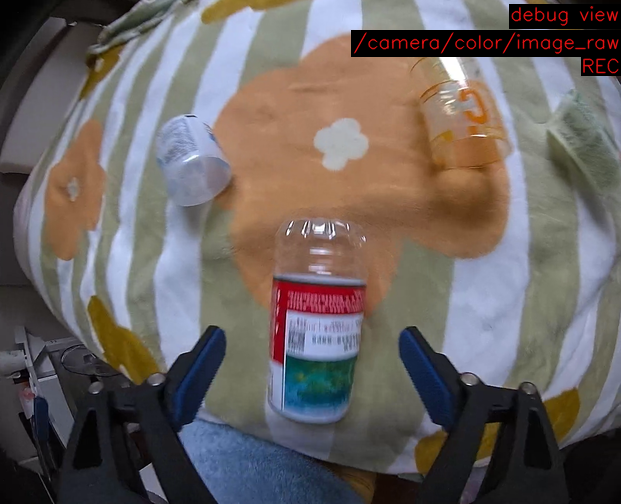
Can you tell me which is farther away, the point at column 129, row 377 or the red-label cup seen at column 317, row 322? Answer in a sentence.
The point at column 129, row 377 sits farther back.
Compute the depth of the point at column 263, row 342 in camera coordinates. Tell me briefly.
Close to 199 mm.
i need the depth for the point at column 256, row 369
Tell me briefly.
200 mm from the camera.
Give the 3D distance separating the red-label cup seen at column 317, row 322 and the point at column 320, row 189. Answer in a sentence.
I'd say 105 mm.
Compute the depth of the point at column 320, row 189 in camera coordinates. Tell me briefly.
Looks like 180 mm.
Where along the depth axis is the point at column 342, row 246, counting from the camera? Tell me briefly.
Roughly 137 mm from the viewpoint.
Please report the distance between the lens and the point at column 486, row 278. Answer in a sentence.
It's 140 mm away.
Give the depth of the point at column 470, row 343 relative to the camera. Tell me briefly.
Depth: 142 mm.
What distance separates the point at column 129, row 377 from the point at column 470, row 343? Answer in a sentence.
I'd say 466 mm.
